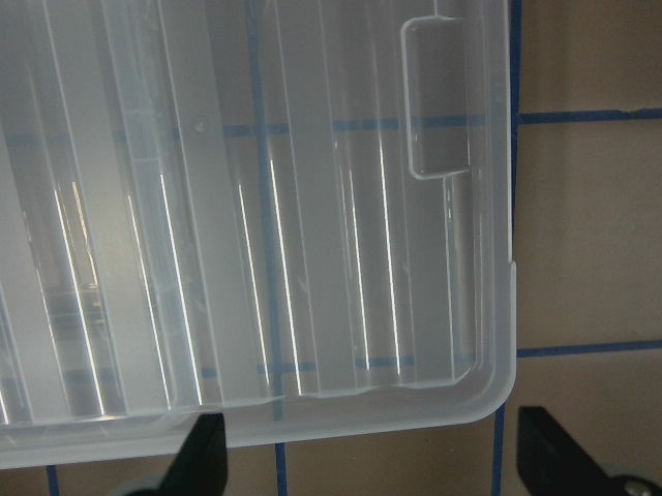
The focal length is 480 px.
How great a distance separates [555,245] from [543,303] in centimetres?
6.2

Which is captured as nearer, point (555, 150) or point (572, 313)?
point (555, 150)

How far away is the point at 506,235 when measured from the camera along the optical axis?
10.92 inches

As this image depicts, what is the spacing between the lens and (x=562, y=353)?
0.512 metres

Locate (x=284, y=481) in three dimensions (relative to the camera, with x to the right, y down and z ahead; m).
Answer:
(-0.053, 0.257, 0.530)

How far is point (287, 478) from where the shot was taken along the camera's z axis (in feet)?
1.736

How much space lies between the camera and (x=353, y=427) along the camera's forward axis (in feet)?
1.037

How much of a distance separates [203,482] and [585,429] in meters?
0.538

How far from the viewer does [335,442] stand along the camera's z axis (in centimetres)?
52.3

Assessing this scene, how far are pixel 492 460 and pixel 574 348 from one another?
154 mm

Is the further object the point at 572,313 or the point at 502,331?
the point at 572,313

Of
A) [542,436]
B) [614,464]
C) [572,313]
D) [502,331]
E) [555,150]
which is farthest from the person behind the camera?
[614,464]

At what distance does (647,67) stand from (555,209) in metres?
0.154

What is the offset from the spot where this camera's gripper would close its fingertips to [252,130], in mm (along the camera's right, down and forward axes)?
(-79, -157, 246)

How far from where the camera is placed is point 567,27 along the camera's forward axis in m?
0.440

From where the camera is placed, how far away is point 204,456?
123 millimetres

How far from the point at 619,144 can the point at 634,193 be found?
53mm

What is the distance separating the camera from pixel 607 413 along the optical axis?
1.743 ft

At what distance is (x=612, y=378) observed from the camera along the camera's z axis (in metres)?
0.522

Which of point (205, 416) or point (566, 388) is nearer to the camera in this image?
point (205, 416)

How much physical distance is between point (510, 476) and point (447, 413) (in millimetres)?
305

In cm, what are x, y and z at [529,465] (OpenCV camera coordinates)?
(5.6, 6.2, 13.7)

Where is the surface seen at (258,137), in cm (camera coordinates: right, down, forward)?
(-6.4, -9.3, 40.8)

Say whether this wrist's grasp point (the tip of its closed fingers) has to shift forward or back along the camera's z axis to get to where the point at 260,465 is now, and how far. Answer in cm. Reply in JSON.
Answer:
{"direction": "forward", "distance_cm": 36.4}

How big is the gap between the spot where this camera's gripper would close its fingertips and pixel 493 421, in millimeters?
424

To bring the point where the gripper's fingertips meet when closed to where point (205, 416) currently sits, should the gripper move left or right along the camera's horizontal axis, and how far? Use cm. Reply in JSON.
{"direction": "left", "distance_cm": 4.9}

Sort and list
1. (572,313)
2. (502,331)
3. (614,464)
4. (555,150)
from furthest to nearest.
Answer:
1. (614,464)
2. (572,313)
3. (555,150)
4. (502,331)
